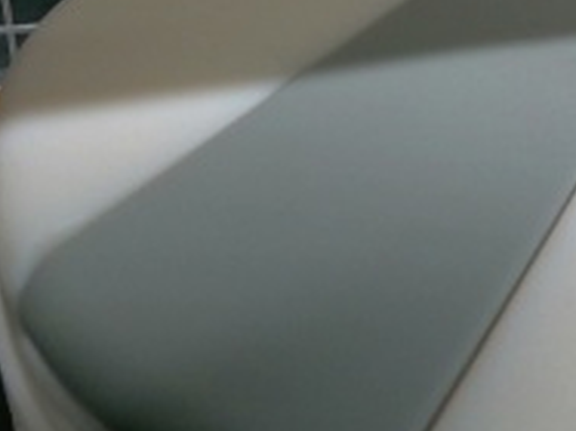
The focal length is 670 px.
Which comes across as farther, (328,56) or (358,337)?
(328,56)

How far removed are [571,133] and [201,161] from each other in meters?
0.04

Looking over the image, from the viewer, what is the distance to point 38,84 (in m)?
0.07

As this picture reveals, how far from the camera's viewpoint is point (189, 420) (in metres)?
0.05

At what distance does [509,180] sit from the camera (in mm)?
65

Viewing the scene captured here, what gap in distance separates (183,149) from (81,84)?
0.046 ft

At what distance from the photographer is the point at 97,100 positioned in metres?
0.07

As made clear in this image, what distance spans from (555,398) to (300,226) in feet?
0.09

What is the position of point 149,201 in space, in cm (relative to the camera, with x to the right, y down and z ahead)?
(-1.2, -0.1, 6.2)

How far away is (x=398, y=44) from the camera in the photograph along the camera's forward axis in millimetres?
77

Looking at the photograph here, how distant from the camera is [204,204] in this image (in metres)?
0.06

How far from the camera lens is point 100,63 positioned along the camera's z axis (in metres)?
0.07

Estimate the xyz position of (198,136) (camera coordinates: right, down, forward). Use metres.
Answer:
(-0.009, -0.008, 0.067)

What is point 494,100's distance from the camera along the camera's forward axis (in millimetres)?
72

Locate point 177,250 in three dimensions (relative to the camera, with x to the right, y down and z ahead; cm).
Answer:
(-0.9, 0.3, 5.9)

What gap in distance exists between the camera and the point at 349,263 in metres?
0.06

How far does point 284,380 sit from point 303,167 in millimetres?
22

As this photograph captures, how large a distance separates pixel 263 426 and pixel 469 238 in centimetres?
2.5

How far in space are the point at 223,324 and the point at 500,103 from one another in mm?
39
